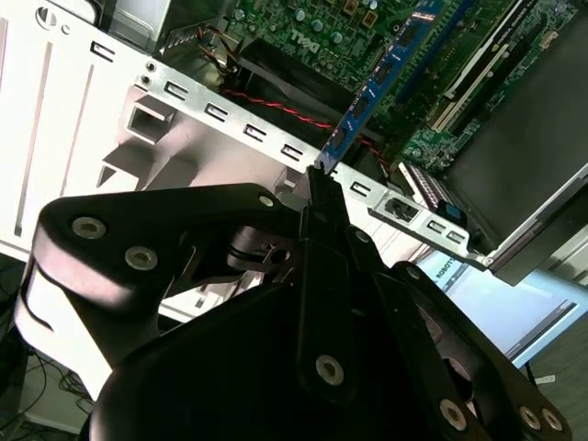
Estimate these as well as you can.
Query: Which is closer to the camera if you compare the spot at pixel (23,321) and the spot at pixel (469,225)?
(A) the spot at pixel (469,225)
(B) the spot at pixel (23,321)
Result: (B) the spot at pixel (23,321)
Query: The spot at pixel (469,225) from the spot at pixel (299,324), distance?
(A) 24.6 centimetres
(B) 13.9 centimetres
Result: (A) 24.6 centimetres
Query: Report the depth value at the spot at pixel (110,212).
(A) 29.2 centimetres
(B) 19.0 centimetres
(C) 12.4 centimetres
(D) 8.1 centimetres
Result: (D) 8.1 centimetres
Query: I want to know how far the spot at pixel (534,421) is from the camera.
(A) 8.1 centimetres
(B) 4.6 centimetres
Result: (A) 8.1 centimetres
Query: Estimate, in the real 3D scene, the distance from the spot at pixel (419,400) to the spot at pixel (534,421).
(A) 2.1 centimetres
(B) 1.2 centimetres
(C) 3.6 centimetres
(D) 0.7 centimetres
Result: (C) 3.6 centimetres
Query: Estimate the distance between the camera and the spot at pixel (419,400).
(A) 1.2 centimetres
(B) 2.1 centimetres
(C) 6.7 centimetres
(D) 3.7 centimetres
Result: (C) 6.7 centimetres
